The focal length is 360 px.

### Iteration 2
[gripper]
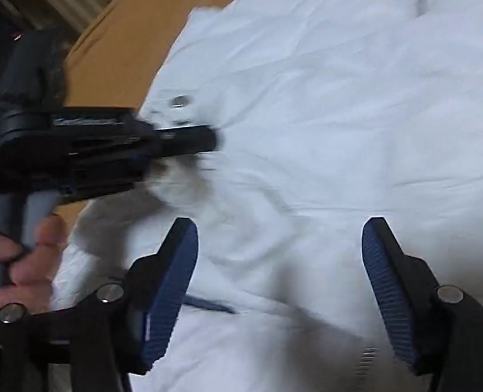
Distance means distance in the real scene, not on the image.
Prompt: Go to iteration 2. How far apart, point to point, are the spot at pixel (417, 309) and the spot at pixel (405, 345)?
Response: Best guess: 1.0 centimetres.

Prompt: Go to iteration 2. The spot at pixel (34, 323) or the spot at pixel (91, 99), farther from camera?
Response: The spot at pixel (91, 99) is deeper.


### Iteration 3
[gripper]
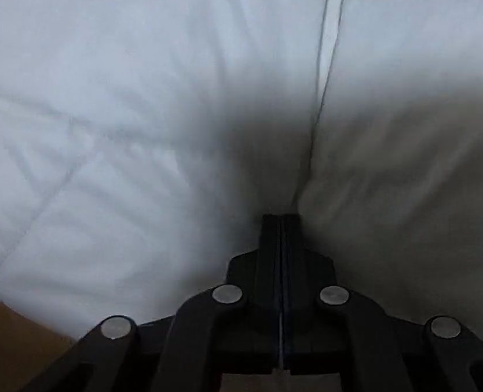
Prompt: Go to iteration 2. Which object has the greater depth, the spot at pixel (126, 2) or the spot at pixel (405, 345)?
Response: The spot at pixel (126, 2), I'd say.

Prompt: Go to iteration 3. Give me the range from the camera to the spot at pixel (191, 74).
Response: It's about 12.6 centimetres away.

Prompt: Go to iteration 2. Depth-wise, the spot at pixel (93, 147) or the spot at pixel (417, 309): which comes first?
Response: the spot at pixel (417, 309)

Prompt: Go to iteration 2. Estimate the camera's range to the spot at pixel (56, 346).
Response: 7.2 centimetres from the camera.

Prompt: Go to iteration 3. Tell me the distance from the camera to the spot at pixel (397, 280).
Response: Depth: 10.1 centimetres.

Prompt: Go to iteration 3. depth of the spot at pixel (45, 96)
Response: About 14.7 centimetres.

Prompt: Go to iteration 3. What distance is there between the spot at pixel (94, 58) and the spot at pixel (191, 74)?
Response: Roughly 4.9 centimetres.

